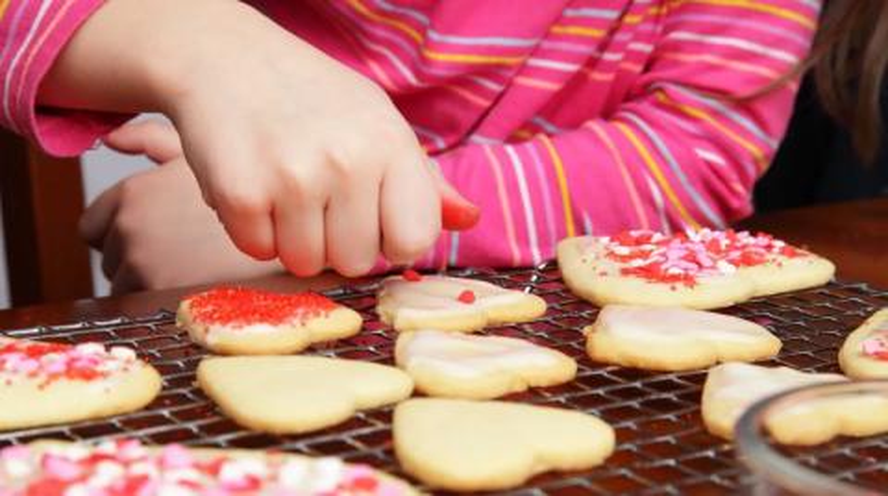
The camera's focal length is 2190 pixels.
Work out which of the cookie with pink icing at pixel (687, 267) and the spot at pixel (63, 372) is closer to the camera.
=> Between the spot at pixel (63, 372) and the cookie with pink icing at pixel (687, 267), the nearer to the camera turns out to be the spot at pixel (63, 372).
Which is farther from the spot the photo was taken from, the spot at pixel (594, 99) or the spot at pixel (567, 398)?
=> From the camera's viewpoint, the farther of the spot at pixel (594, 99) and the spot at pixel (567, 398) is the spot at pixel (594, 99).
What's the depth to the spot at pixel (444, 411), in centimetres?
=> The spot at pixel (444, 411) has a depth from the camera of 59.5 cm.
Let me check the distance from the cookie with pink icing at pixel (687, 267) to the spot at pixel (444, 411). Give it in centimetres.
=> Between the cookie with pink icing at pixel (687, 267) and the spot at pixel (444, 411), the distance is 15.9 cm.
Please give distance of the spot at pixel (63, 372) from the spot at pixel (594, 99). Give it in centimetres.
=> As the crow flies, the spot at pixel (63, 372) to the spot at pixel (594, 99) is 36.1 cm.
